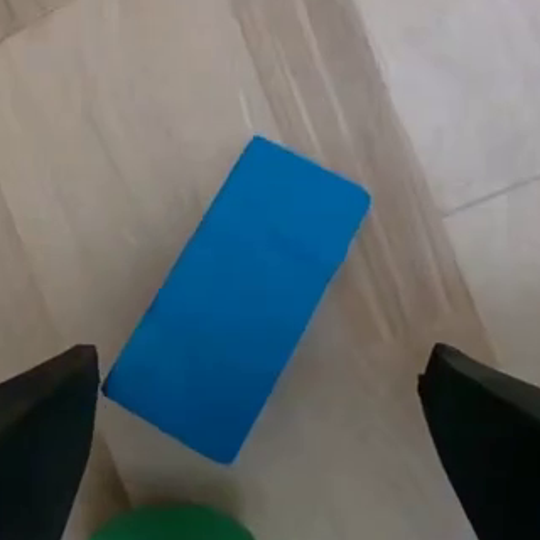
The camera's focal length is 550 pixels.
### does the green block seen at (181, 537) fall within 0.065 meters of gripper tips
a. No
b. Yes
b

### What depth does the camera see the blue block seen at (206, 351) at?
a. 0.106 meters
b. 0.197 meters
a

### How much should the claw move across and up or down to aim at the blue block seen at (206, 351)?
left 0.012 meters, up 0.004 meters

